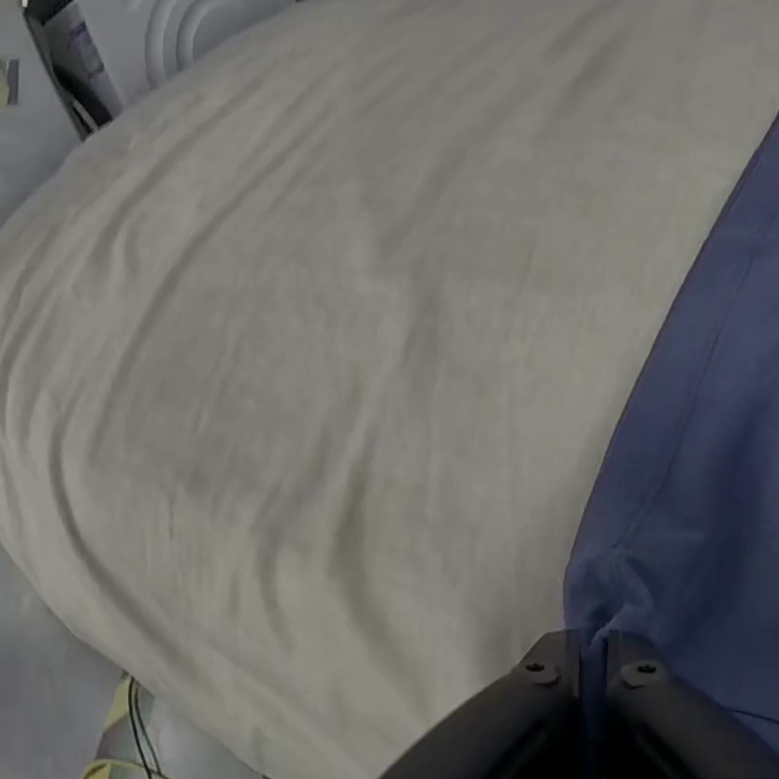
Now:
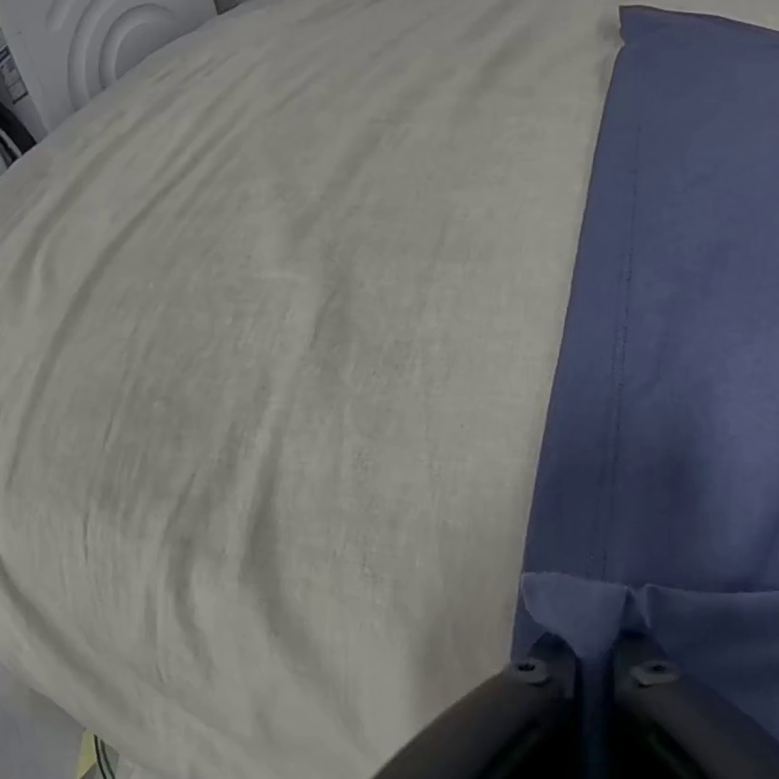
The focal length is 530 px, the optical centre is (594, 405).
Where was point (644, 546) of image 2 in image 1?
[696, 574]
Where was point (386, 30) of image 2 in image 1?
[470, 36]
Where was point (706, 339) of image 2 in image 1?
[768, 387]
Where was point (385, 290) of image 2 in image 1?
[473, 312]
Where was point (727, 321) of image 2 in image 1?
out of view
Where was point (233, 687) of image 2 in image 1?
[313, 668]
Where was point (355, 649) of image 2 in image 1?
[432, 643]
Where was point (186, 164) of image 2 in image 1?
[272, 159]
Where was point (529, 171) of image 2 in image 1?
[611, 202]
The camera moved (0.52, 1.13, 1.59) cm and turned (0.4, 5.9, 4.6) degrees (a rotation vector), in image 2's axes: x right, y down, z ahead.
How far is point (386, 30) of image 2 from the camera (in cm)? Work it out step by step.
Match in image 1: (470, 36)
Lens distortion: too large to triangulate
Estimated depth ≈ 38.2 cm
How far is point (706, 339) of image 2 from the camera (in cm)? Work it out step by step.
Match in image 1: (768, 387)
Lens distortion: small
Without the rotation = (768, 387) rotated by (-0.4, -5.9, -4.6) degrees = (708, 380)
Disparity in y = 380 - 339 = 41 px
Pixels from centre = 380 - 405 = -25 px
Depth = (focal length · move down - pixels from centre · move ahead) / disparity = (530 · 1.13 - (-25) · 1.59) / 41 = (598.9 - (-39.75)) / 41 = 638.65 / 41 = 15.6 cm
